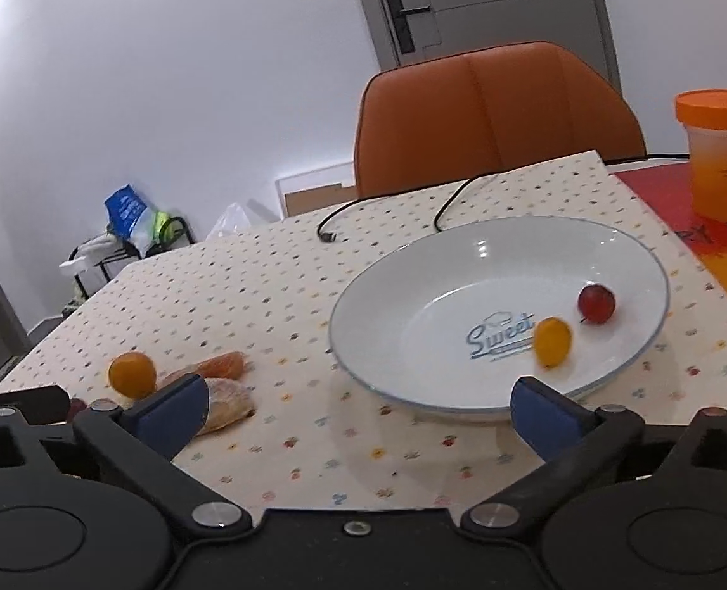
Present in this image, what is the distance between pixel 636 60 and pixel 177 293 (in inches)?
61.15

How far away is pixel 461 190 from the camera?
0.537m

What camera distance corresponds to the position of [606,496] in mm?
58

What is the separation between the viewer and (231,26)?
1570 millimetres

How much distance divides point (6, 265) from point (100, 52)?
147.4 cm

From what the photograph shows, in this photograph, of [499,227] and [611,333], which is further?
[499,227]

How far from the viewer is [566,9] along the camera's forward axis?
4.489ft

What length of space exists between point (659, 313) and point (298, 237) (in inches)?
16.83

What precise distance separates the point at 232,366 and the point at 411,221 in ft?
0.870

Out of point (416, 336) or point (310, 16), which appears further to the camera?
point (310, 16)

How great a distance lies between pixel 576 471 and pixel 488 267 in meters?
0.288

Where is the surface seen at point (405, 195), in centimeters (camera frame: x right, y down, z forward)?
(5.2, -12.3, 58.3)

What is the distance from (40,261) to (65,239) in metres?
0.300

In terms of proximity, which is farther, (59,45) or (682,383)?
(59,45)

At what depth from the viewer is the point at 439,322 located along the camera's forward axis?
0.318 m

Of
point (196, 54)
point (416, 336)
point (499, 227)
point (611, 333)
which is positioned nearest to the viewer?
point (611, 333)

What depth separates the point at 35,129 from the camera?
6.153 ft

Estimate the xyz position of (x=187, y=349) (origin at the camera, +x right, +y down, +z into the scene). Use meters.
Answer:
(-0.154, 0.049, 0.394)

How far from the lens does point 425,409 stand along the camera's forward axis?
208 millimetres

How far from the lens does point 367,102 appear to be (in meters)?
0.685

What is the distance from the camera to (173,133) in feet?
5.956

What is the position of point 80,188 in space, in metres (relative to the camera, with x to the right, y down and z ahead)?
(-1.400, -0.510, 2.004)

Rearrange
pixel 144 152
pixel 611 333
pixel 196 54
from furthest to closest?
pixel 144 152
pixel 196 54
pixel 611 333
